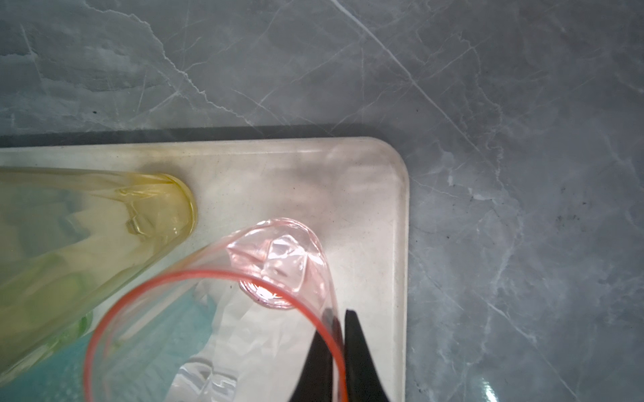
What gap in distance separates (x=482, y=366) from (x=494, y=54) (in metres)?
0.26

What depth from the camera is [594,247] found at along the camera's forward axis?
0.632 ft

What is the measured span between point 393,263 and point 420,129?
107mm

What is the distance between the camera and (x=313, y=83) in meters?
0.18

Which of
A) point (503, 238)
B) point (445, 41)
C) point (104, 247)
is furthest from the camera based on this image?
point (503, 238)

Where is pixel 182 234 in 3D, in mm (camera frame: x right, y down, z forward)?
(-121, 30, 178)

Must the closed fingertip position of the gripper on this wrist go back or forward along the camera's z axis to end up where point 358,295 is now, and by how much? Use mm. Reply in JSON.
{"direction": "forward", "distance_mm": 104}

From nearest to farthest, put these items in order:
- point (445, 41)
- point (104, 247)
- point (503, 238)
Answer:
point (104, 247) → point (445, 41) → point (503, 238)

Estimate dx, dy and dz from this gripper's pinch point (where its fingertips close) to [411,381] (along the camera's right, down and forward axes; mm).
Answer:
(72, 116, 120)

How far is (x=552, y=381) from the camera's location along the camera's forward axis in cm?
21.1

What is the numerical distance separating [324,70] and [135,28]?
150 millimetres

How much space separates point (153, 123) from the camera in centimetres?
18.5

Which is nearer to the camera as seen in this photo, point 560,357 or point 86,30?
point 86,30

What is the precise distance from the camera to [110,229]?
0.380ft

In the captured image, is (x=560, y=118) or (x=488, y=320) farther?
(x=488, y=320)

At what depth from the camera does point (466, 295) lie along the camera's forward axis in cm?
20.1

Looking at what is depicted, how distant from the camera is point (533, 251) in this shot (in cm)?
19.4

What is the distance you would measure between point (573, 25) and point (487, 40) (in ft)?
0.21

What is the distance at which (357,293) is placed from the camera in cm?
19.9

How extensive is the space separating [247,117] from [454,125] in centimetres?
16.7

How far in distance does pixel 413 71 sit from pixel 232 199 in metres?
0.17

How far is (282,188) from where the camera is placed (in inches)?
7.34

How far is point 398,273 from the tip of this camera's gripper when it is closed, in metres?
0.11

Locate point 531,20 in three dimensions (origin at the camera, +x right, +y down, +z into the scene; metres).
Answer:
(0.146, -0.123, 0.169)

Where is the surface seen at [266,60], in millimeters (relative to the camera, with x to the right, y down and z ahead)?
(-55, -99, 176)

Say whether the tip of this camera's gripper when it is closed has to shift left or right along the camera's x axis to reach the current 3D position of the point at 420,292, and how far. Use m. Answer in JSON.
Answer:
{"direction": "right", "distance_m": 0.075}

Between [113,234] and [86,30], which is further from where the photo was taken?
[86,30]
